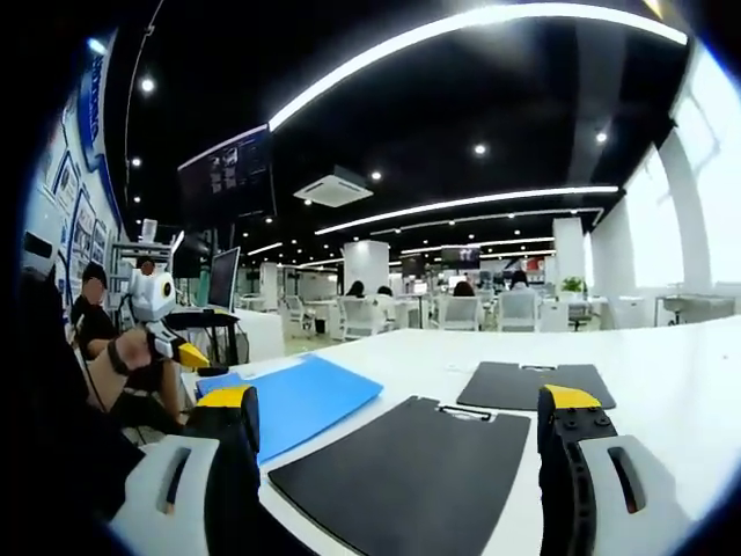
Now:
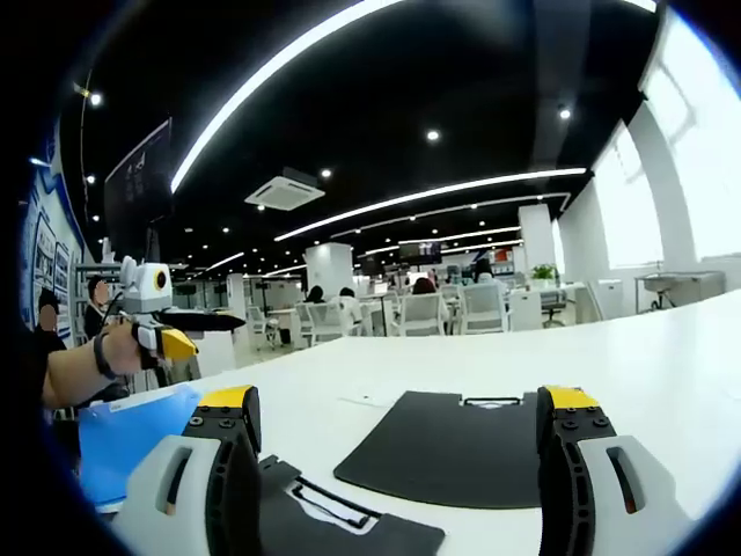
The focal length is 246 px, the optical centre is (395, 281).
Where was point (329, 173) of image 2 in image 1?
[379, 175]
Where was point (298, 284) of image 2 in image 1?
[331, 277]
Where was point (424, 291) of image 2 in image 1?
[464, 294]
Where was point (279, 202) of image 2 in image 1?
[327, 198]
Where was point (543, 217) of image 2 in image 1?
[576, 230]
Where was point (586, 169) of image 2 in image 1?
[618, 188]
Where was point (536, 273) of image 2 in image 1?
[566, 285]
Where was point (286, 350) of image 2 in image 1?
[322, 340]
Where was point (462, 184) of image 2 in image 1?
[501, 195]
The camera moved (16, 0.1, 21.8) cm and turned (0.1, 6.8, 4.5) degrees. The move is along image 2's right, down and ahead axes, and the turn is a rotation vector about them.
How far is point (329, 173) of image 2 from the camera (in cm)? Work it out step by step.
Same point in image 1: (379, 175)
Lens distortion: too large to triangulate
Depth by eye ≈ 337.1 cm
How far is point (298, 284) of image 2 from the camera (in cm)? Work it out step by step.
Same point in image 1: (331, 277)
Lens distortion: small
With the camera's turn undone = (331, 277) rotated by (-0.1, -6.8, -4.5) degrees = (299, 284)
Disparity in x = 299 - 298 = 1 px, too small to triangulate
Depth by eye ≈ 524.6 cm
